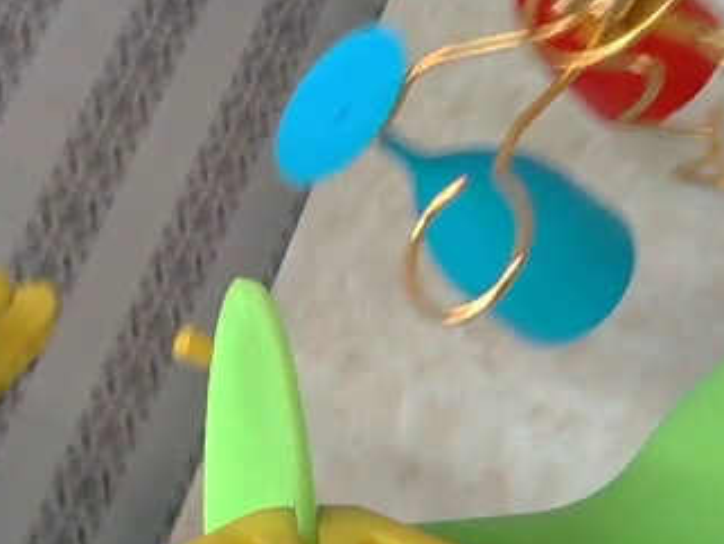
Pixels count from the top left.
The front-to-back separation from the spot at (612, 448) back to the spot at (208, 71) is three hundred fifty-seven millimetres.
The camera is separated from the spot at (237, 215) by nine hundred sixty-seven millimetres.
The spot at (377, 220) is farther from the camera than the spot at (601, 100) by three hundred seventy-two millimetres.
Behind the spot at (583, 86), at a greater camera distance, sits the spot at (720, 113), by one hundred fifty-three millimetres.
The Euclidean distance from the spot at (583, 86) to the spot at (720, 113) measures two hundred one millimetres.
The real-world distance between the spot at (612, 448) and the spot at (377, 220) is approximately three hundred thirty-seven millimetres.
